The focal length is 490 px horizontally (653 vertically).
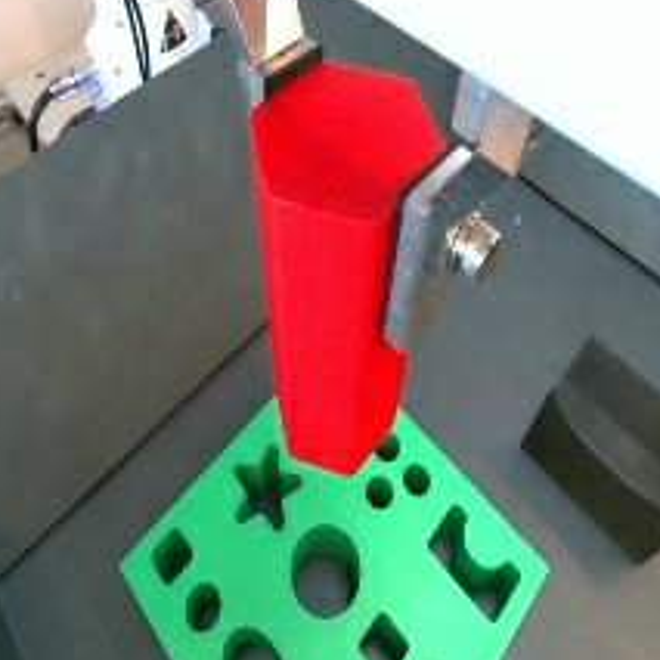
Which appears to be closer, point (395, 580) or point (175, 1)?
point (395, 580)

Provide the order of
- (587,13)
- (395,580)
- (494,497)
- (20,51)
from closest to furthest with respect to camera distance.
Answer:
(587,13), (395,580), (494,497), (20,51)

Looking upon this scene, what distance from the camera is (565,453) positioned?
0.416 meters

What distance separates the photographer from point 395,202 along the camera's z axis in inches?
4.39

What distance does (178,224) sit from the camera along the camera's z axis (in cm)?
45.3

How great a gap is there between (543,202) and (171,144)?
0.441 metres

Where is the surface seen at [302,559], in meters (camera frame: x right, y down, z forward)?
(-0.023, 0.140, 0.390)

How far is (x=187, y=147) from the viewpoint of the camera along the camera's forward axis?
452mm

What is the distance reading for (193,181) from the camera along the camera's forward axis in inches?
18.05

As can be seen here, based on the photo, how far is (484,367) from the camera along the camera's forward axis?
1.631 ft

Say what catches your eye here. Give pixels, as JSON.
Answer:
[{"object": "green board", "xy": [345, 590]}]

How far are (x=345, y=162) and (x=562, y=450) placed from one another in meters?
0.373

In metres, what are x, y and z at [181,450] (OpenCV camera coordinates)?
(-0.140, 0.085, 0.449)

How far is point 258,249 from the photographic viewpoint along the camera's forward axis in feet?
1.639

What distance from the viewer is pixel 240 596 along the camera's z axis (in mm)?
344

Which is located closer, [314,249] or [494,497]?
[314,249]

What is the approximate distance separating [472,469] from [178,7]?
487 millimetres

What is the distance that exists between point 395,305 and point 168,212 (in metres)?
0.374
